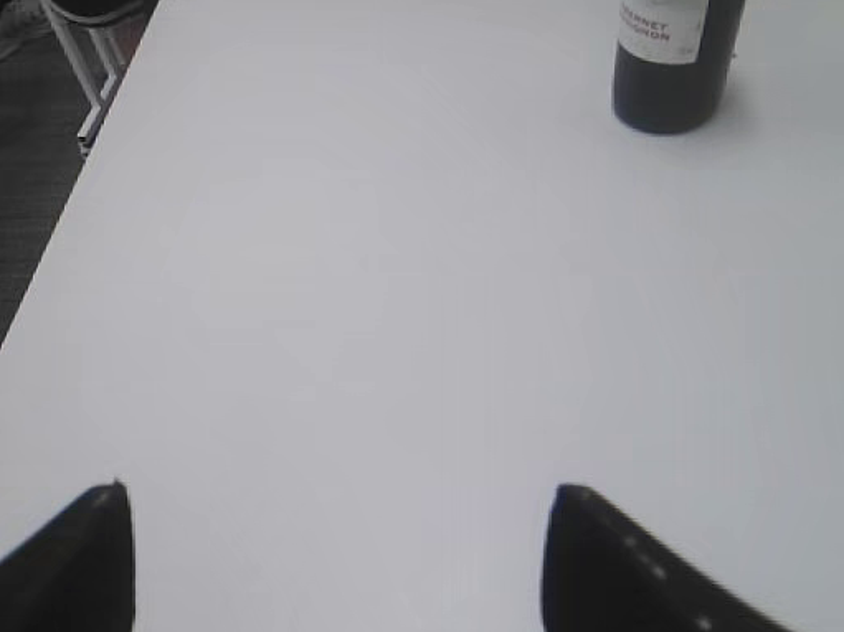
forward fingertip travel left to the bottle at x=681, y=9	28.4cm
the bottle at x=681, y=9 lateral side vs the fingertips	right
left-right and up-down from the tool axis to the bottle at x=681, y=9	right 15.4cm / up 8.0cm
